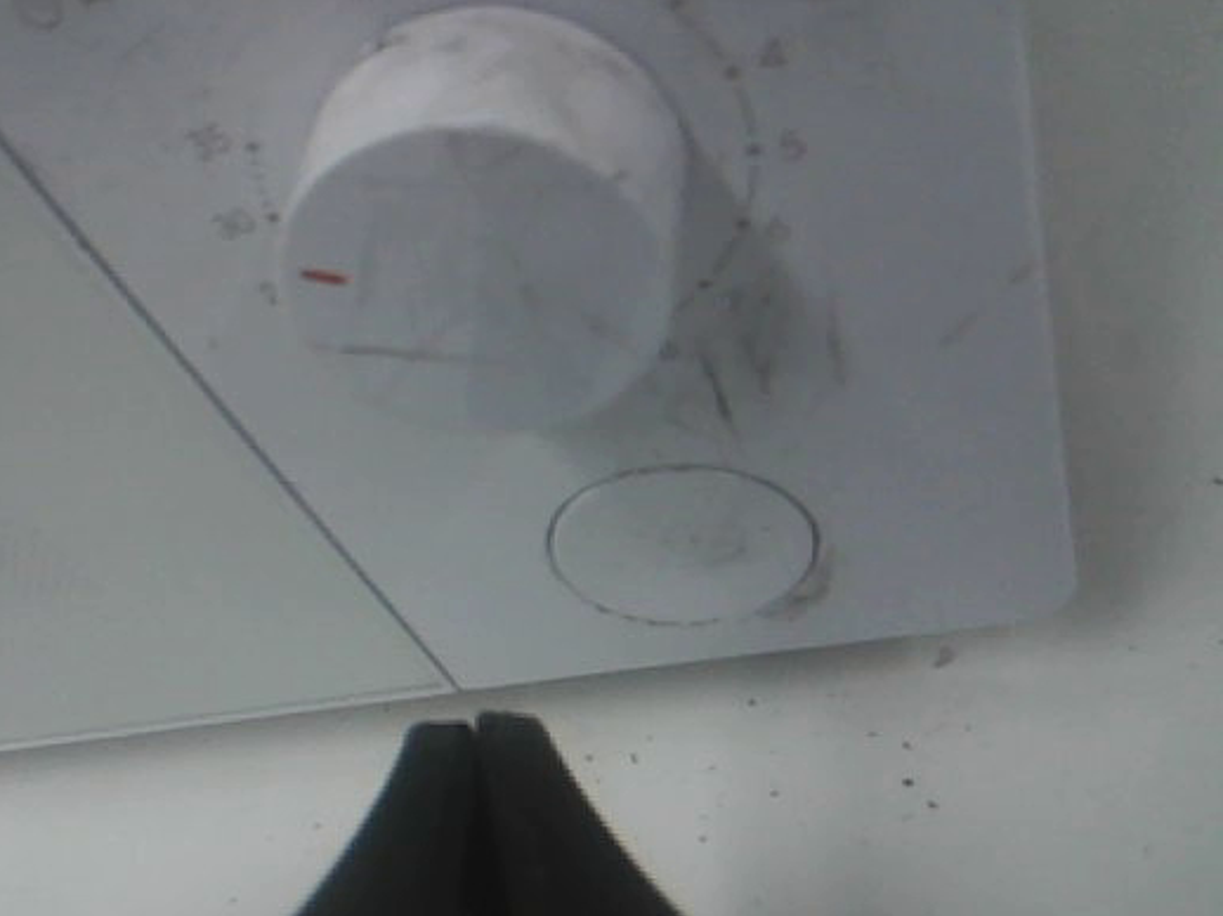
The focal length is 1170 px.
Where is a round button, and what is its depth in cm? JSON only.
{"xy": [681, 546], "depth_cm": 15.8}
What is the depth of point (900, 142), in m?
0.11
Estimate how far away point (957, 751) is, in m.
0.17
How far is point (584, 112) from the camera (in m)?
0.10
